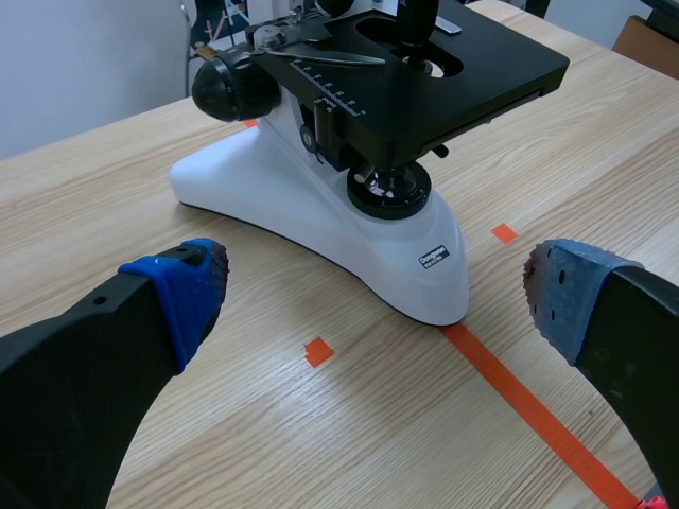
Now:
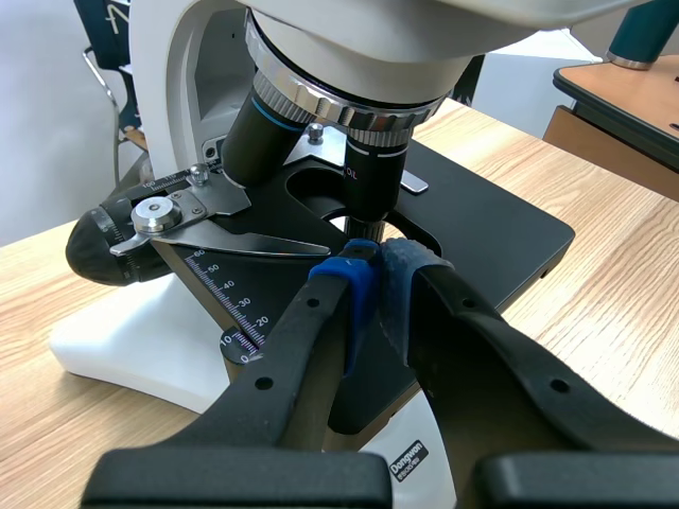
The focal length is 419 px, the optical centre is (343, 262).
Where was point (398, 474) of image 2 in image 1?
[425, 264]
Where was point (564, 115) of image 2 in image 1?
[636, 25]
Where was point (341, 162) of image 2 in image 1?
[394, 13]
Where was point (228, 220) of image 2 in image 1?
[316, 44]
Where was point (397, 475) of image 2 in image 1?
[424, 264]
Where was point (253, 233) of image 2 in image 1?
[333, 51]
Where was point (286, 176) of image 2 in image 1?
[356, 21]
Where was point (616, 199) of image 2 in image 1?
[666, 100]
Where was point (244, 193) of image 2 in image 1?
[326, 29]
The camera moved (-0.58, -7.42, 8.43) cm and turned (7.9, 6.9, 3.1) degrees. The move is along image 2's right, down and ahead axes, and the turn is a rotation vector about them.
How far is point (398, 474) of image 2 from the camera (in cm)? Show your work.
In image 1: (425, 264)
Lens distortion: small
Corrected for the turn = (425, 264) rotated by (-7.9, -6.9, -3.1) degrees = (376, 319)
Shift in y = 319 − 474 = -155 px
Pixels from centre = 319 − 262 = 57 px
Depth = (focal length × move down − pixels from centre × move ahead) ÷ shift = (419 × (-7.42) − 57 × 8.43) ÷ (-155) = (-3108.98 − 480.51) ÷ (-155) = -3589.49 ÷ (-155) = 23.2 cm
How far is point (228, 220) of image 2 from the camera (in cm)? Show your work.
In image 1: (316, 44)
Lens distortion: small
Corrected for the turn = (316, 44) rotated by (-7.9, -6.9, -3.1) degrees = (258, 113)
Shift in y = 113 − 220 = -107 px
Pixels from centre = 113 − 262 = -149 px
Depth = (focal length × move down − pixels from centre × move ahead) ÷ shift = (419 × (-7.42) − (-149) × 8.43) ÷ (-107) = (-3108.98 − (-1256.07)) ÷ (-107) = -1852.91 ÷ (-107) = 17.3 cm
